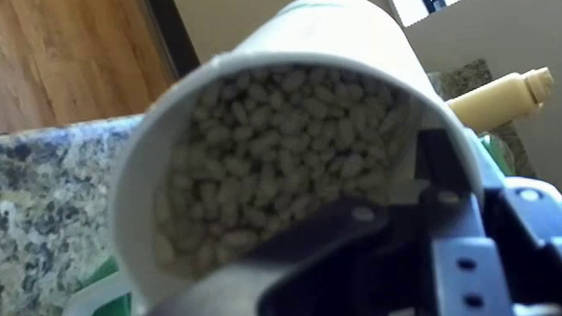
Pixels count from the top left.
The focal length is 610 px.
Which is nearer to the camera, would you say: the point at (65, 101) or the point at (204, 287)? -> point at (204, 287)
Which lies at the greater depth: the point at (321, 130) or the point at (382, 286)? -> point at (321, 130)
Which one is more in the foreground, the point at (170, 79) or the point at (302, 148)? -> point at (302, 148)
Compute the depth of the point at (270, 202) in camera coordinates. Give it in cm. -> 18.3
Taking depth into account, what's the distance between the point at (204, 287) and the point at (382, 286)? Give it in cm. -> 4.0
